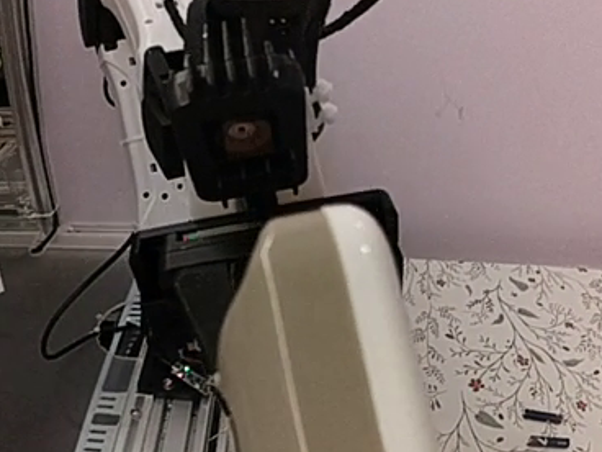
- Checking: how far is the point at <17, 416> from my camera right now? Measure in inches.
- 20.3 inches
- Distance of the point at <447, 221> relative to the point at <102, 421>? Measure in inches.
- 21.5 inches
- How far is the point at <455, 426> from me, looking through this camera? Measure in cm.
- 52.8 centimeters
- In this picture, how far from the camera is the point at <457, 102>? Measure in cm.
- 70.4 centimeters
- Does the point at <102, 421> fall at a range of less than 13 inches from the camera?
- No
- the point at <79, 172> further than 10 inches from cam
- Yes
